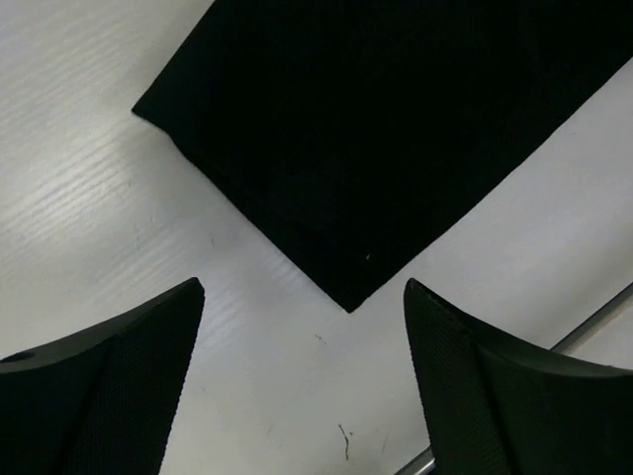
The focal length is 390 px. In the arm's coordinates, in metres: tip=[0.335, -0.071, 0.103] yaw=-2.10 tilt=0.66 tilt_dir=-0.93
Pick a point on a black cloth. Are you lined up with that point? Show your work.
Black cloth: at (352, 123)
Spot straight below the gripper: (264, 228)
Offset right in the picture: about 0.053 m
Offset up in the picture: about 0.060 m
Picture right, in the arm's axes = (cos(yaw), sin(yaw)) = (cos(-2.10), sin(-2.10)) = (-0.505, -0.863)
Picture up, in the arm's axes = (-sin(yaw), cos(yaw)) = (0.863, -0.505)
Move = offset right * picture right + offset up * picture up = 0.053 * (-0.505, -0.863) + 0.060 * (0.863, -0.505) = (0.025, -0.076) m
New position = tip + move = (0.335, -0.071) + (0.025, -0.076) = (0.360, -0.147) m
Length of the move = sqrt(0.025^2 + (-0.076)^2) = 0.080 m
Lined up (within 0.02 m)? 0.080 >= 0.02, so no
